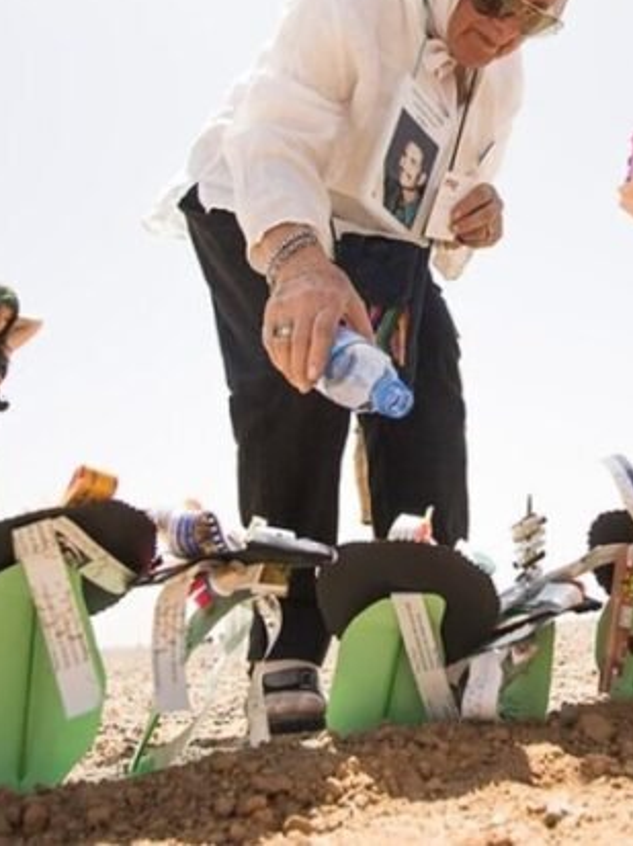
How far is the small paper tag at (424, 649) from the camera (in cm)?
147.0
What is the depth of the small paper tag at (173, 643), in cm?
132.7
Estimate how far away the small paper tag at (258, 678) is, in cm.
156.3
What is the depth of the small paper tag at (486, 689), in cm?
145.5
